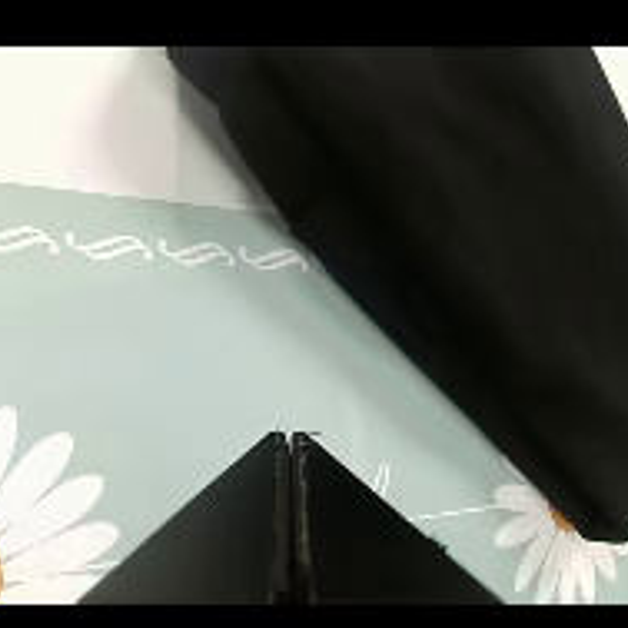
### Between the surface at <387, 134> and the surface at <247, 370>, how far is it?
0.109 meters.

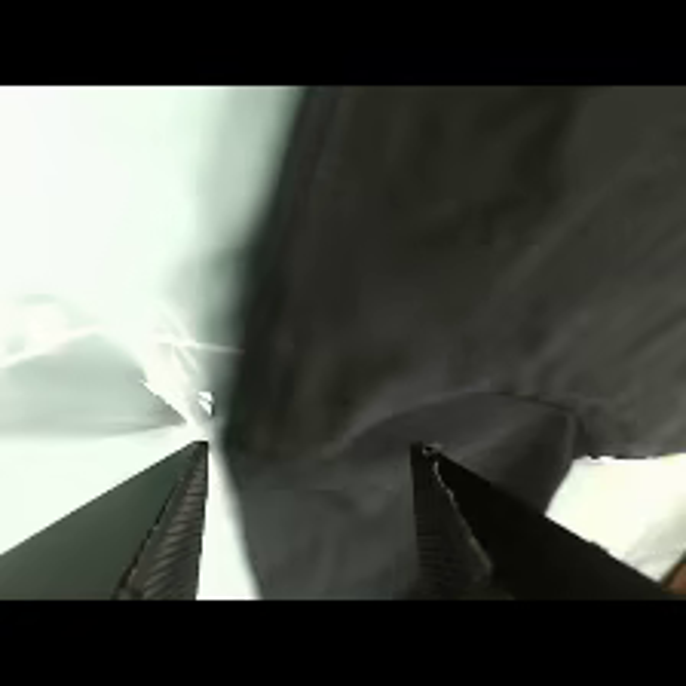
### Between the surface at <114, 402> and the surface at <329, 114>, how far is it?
0.076 meters.

